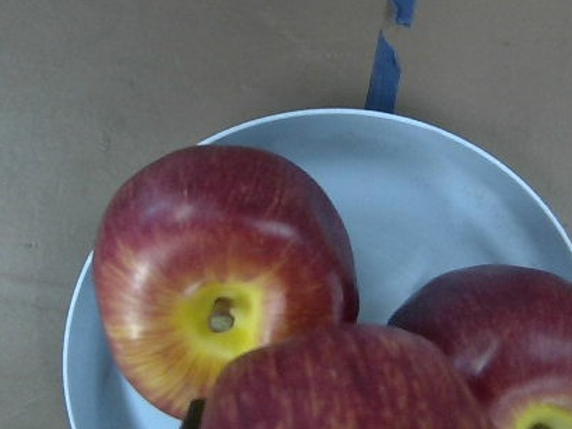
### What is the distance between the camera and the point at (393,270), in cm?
23 cm.

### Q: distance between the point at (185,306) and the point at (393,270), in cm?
9 cm.

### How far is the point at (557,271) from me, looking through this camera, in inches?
9 in.

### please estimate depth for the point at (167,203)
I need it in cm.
17 cm.

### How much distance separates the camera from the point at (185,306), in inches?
7 in.

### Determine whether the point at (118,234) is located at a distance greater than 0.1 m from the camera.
Yep.

